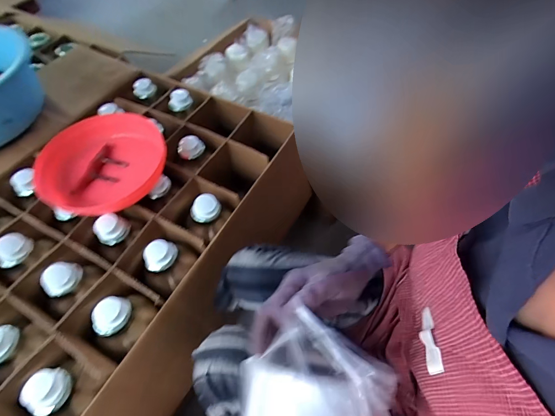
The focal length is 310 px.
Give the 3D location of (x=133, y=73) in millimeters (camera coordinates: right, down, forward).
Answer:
(-379, -356, 822)

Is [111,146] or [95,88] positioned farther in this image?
[95,88]

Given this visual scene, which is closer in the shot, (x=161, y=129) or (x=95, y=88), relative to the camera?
(x=161, y=129)

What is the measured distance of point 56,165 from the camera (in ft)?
1.889

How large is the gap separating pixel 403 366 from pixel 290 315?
21.6 cm

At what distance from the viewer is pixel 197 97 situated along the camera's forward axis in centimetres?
77.9

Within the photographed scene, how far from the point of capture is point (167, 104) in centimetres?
76.7

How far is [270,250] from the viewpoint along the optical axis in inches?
18.57

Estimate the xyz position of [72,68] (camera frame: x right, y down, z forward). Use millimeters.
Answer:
(-539, -366, 819)

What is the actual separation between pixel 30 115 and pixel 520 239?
895 mm

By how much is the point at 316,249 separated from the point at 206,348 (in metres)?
0.634

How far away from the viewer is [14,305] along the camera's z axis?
0.487 metres

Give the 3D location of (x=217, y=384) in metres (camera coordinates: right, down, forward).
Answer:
(-0.074, 0.219, 0.386)

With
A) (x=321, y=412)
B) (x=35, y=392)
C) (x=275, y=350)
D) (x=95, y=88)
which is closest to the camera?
(x=321, y=412)

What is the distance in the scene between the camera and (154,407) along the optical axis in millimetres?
538

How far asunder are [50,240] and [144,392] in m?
0.335

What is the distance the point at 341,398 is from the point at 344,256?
14.7cm

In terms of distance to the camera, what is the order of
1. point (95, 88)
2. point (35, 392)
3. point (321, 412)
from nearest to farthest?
point (321, 412)
point (35, 392)
point (95, 88)

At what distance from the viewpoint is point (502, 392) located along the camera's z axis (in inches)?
8.68

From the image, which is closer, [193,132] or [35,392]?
[35,392]

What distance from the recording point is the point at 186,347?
0.564m

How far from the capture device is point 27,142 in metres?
0.707

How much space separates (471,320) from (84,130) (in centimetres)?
70.7
